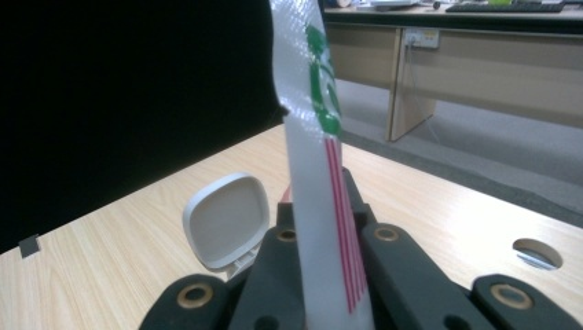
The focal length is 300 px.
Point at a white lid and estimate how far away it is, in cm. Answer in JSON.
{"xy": [226, 216], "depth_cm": 24.6}
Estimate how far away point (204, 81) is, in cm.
81.2
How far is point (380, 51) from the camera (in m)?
1.694
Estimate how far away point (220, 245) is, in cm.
25.2
